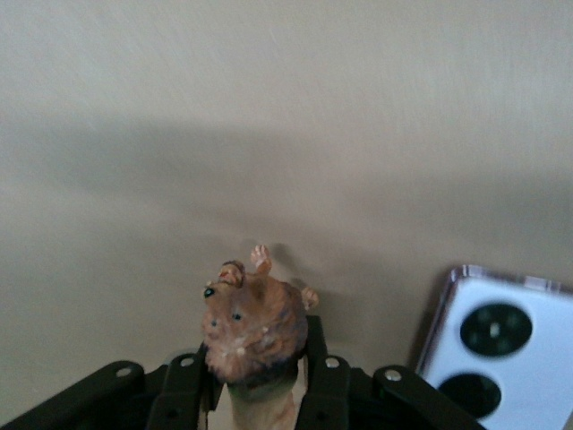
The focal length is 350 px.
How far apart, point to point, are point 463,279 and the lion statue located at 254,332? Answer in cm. ~10.0 centimetres
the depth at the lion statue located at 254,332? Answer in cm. ~10.6 centimetres
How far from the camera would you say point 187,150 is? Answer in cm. ~16.3 centimetres
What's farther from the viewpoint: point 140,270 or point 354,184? point 140,270
